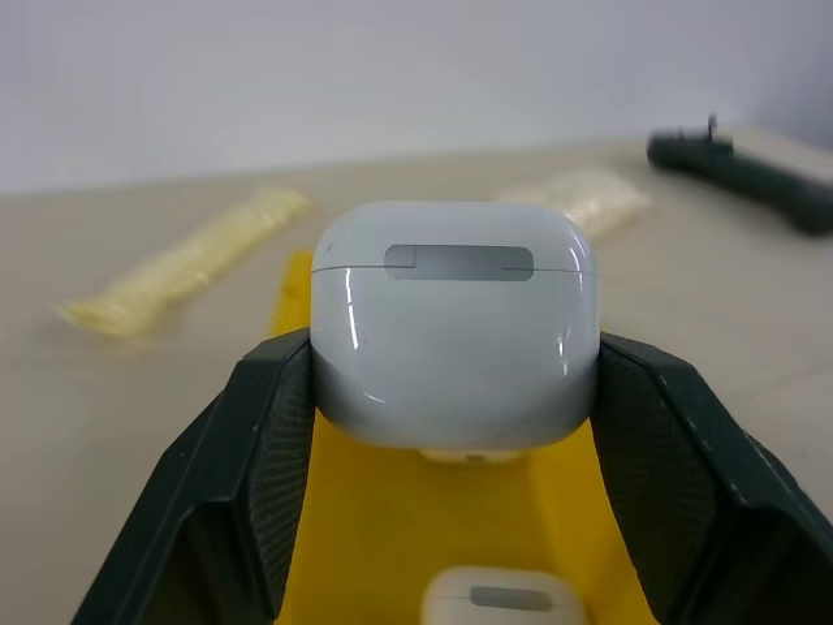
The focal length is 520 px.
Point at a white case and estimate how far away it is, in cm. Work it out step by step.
Pixel: (456, 324)
Edges: (310, 327), (599, 327)
Size in pixels = 599 - 310 = 289 px
Physical size ≈ 5.0 cm
Distance = focal length × physical size / size in pixels = 520 × 5.0 / 289 = 9.0 cm
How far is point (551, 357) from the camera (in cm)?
8.5
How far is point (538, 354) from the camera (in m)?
0.085
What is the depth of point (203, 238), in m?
0.365
